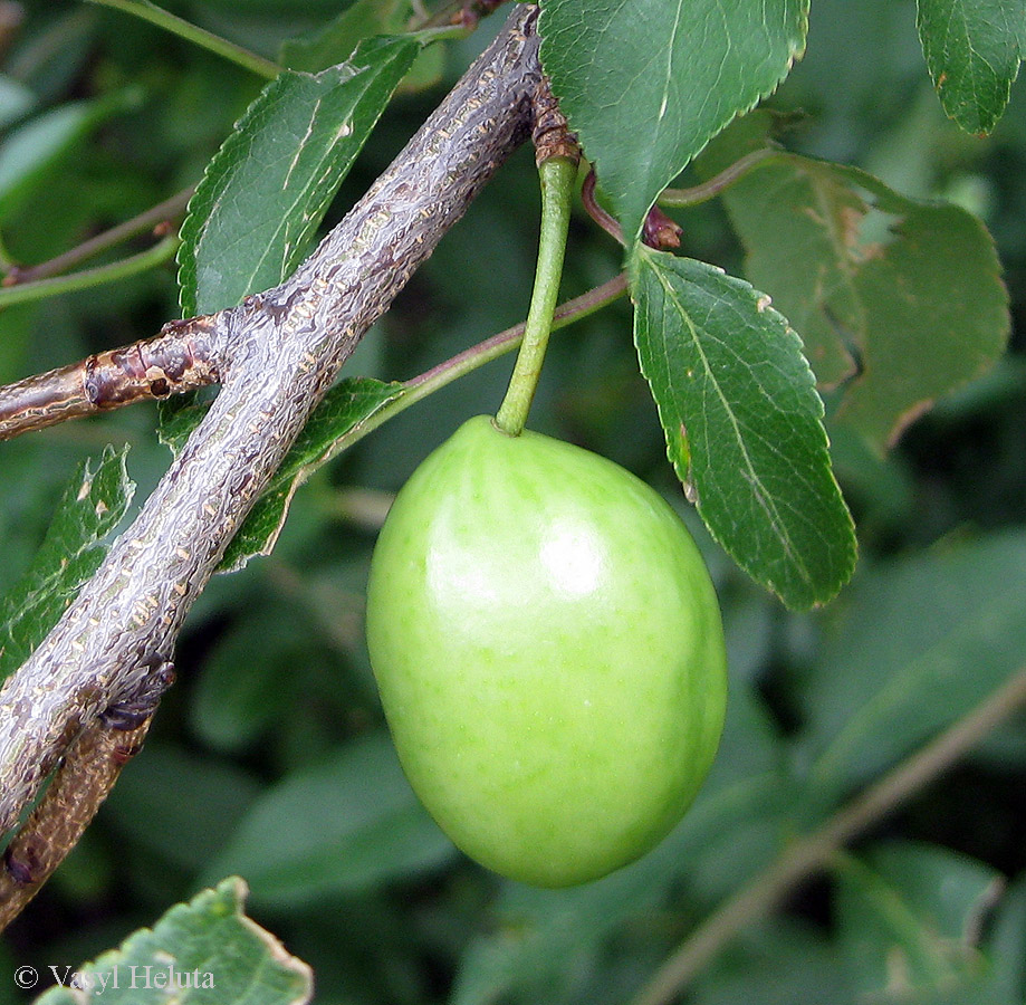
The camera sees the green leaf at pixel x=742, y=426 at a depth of 0.106 m.
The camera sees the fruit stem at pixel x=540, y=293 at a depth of 0.105 m.
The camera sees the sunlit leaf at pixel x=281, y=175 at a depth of 0.114 m.
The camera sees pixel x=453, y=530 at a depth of 0.105 m.
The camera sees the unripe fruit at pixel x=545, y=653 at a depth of 0.102 m.
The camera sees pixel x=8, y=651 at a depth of 0.108 m.
